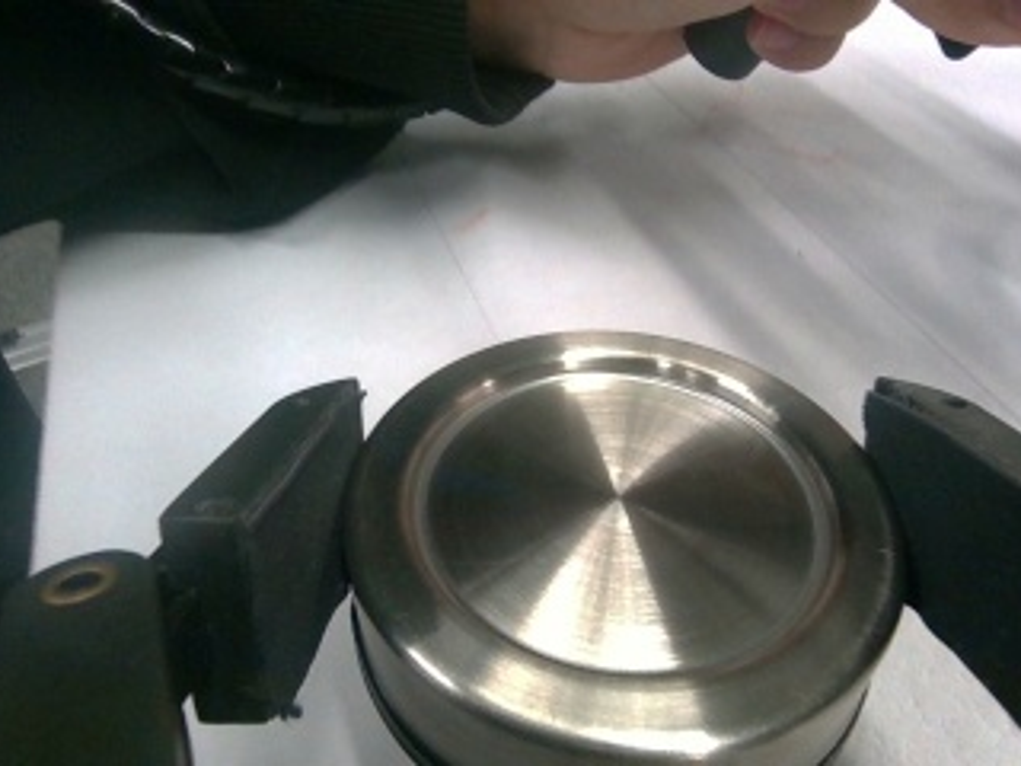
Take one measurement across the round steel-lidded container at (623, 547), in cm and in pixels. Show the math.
Physical size ≈ 6.0 cm
Opposite edges: (349, 548), (898, 548)
Size in the image = 898 − 349 = 549 px
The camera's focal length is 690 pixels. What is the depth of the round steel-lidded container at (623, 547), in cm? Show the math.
Distance = focal length × physical size / size in the image = 690 × 6.0 / 549 = 7.5 cm
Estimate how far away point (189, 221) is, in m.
0.210
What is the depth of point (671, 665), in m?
0.067
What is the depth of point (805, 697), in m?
0.064
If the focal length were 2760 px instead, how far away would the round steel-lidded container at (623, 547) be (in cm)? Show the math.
Distance = focal length × physical size / size in the image = 2760 × 6.0 / 549 = 30.2 cm
